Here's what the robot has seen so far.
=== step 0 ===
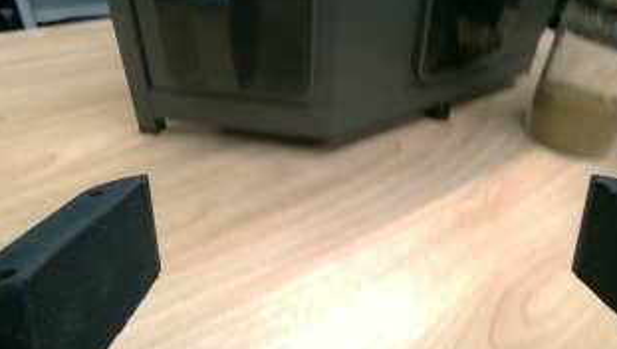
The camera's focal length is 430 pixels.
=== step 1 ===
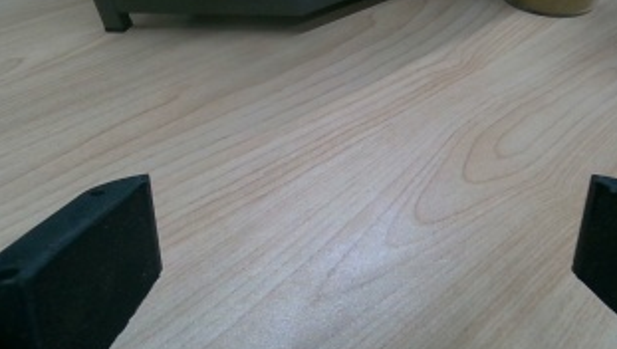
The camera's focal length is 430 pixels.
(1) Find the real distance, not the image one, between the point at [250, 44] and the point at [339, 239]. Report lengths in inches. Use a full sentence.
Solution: Measured point to point, the point at [250, 44] and the point at [339, 239] are 7.1 inches apart.
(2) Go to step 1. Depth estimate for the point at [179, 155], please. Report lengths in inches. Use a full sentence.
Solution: The point at [179, 155] lies at roughly 8.1 inches from the camera.
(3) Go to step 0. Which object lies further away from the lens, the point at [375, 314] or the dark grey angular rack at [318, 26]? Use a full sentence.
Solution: Looking at the point at [375, 314] and the dark grey angular rack at [318, 26], the one further back is the dark grey angular rack at [318, 26].
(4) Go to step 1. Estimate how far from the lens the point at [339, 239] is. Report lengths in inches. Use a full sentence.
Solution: The point at [339, 239] appears at a camera distance of 6.5 inches.
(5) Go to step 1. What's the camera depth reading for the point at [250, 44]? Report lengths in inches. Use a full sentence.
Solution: The point at [250, 44] is at a depth of 11.5 inches.
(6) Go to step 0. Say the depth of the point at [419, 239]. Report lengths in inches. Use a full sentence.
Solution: The z-distance from the camera to the point at [419, 239] is 8.1 inches.
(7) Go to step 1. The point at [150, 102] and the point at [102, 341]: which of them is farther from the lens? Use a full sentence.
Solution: Depth comparison of the point at [150, 102] and the point at [102, 341]: the farther is the point at [150, 102].
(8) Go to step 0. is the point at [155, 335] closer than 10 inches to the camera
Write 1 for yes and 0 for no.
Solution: 1
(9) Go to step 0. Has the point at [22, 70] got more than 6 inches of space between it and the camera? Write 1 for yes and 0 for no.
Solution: 1
